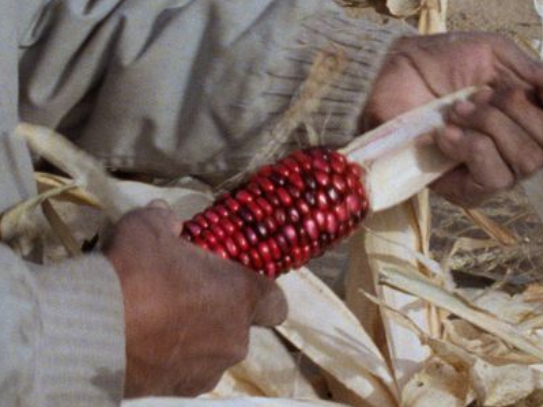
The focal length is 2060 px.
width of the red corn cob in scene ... 6cm
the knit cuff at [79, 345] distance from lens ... 98cm
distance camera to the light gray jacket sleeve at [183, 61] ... 121cm
